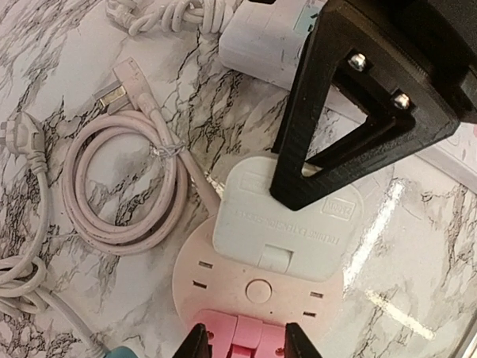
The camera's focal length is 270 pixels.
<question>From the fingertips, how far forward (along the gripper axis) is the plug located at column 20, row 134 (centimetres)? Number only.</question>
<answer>9.7</answer>
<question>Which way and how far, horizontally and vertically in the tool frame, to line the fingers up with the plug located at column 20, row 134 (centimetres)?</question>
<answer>17.6 left, 6.6 up</answer>
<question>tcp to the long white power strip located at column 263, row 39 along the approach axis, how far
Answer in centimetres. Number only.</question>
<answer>12.6</answer>
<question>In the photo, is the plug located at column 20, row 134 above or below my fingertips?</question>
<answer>above</answer>
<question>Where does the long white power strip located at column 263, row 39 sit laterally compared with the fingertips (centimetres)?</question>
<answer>1.2 right</answer>
